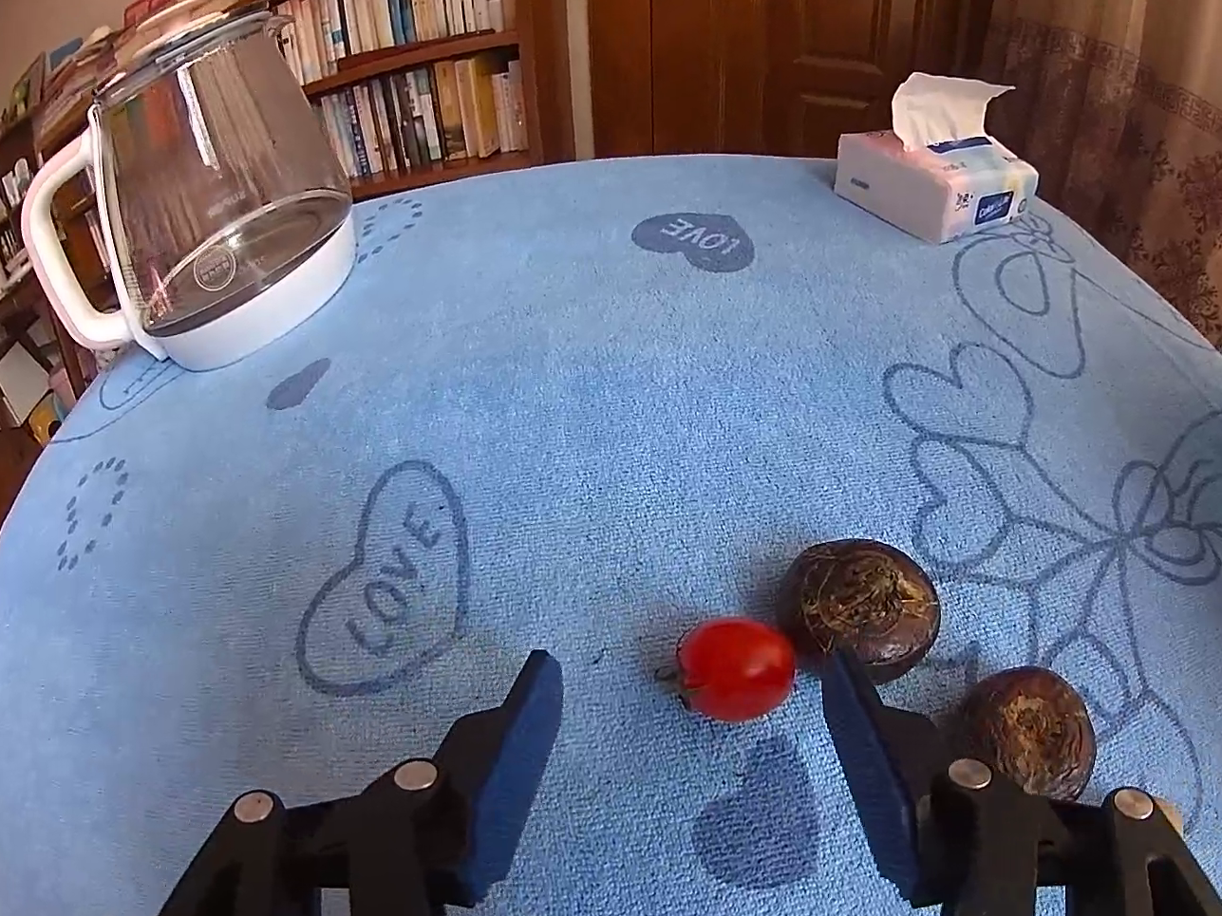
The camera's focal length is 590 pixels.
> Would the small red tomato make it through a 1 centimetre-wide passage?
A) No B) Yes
A
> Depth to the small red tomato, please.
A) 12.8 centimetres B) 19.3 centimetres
A
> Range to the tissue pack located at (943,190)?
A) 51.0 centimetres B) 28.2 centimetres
B
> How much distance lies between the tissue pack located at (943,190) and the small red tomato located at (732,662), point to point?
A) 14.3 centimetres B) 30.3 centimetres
B
